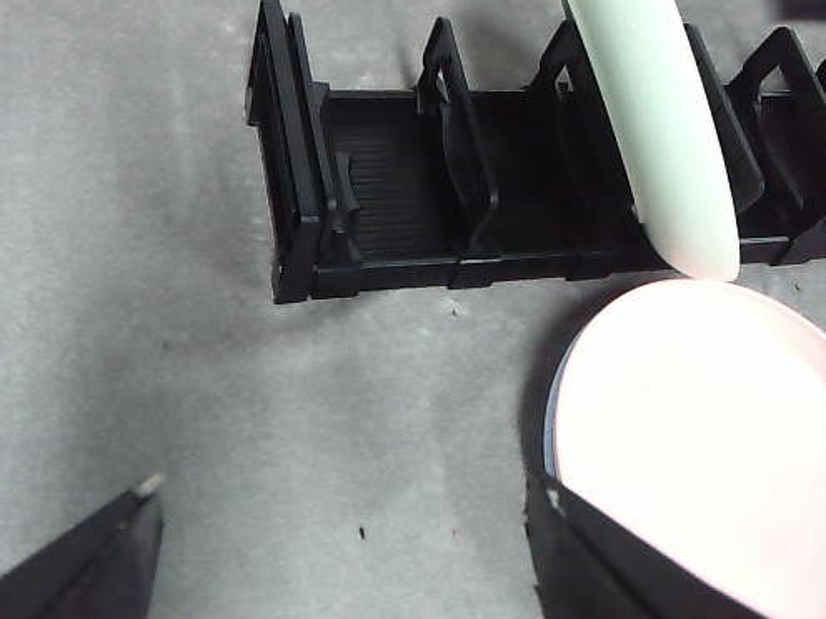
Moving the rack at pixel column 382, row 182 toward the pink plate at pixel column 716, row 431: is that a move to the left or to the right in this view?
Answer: right
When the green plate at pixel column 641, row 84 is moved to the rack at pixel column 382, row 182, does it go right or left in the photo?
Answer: left
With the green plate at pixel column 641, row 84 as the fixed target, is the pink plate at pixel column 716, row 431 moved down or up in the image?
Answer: up
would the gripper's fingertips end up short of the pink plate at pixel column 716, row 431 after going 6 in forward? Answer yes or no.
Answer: yes
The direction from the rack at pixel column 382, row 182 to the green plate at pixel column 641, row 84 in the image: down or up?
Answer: up
